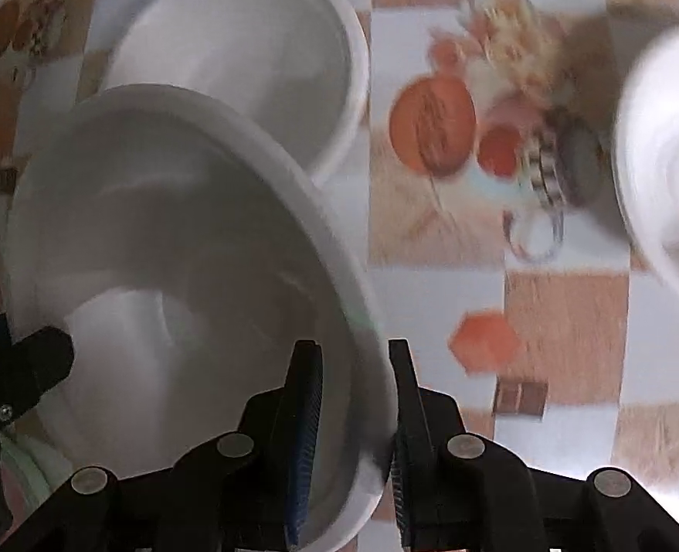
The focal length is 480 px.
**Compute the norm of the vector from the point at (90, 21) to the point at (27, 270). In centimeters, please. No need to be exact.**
21 cm

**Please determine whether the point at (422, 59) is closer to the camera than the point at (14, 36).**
yes

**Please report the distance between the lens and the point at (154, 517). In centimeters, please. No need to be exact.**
6 cm

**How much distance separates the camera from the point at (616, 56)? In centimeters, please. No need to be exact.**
19 cm

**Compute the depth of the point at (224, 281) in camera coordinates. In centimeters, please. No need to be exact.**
15 cm

